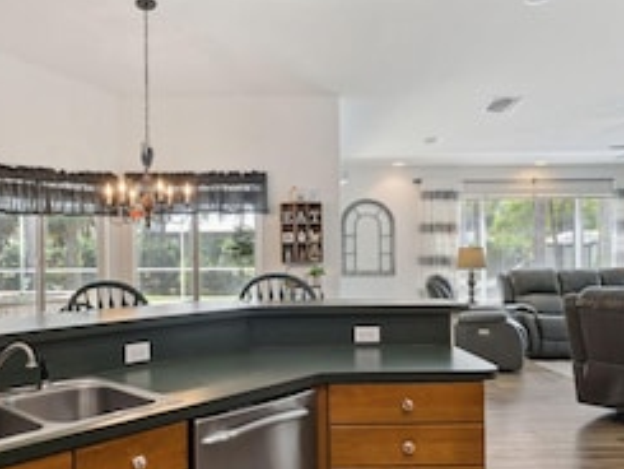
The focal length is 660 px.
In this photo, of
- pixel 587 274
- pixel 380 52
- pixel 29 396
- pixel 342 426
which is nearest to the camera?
pixel 29 396

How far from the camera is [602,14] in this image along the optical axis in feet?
17.7

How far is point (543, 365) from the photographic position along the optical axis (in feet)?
24.7

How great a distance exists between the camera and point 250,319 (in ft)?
9.59

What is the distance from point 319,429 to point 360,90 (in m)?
4.57

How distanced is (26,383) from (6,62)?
12.9ft

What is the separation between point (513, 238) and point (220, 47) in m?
6.29

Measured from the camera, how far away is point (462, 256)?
897 centimetres

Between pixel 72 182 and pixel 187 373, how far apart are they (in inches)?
150

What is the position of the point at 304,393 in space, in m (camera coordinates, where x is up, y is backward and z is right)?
(-0.57, -2.35, -0.04)

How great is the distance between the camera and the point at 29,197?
5.24m

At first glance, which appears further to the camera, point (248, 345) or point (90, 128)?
point (90, 128)

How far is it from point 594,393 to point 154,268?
401 cm

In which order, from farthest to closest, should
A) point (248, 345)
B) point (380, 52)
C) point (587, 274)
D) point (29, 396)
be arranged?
point (587, 274), point (380, 52), point (248, 345), point (29, 396)

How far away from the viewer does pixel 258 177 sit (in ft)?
20.9

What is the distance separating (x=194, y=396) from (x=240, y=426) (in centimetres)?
18

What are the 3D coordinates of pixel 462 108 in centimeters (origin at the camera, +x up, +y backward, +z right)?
(133, -721, 155)

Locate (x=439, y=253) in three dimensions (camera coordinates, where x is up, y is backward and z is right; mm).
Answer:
(-286, -9817, 1791)

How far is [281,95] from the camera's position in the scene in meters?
6.50

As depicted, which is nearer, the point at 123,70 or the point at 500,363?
the point at 123,70

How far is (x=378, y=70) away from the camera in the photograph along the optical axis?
6.00 m

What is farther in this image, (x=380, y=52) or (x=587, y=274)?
(x=587, y=274)

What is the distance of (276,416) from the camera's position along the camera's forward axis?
7.21 ft
